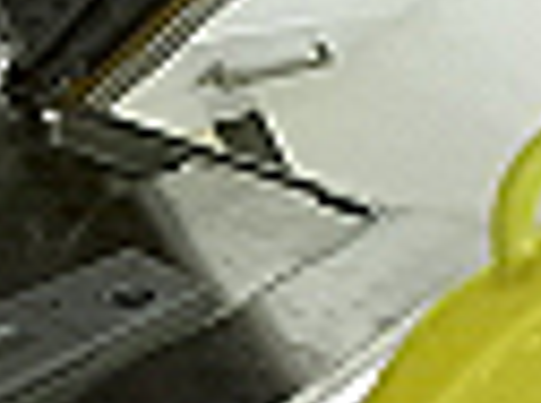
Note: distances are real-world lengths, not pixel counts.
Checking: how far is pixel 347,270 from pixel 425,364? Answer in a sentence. The distance from pixel 347,270 to pixel 425,364 is 0.333 meters.
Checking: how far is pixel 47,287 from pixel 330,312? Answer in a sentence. The distance from pixel 47,287 to pixel 330,312 is 0.160 meters.
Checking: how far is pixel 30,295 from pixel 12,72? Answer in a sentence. The distance from pixel 30,295 to pixel 12,72 is 0.537 meters.
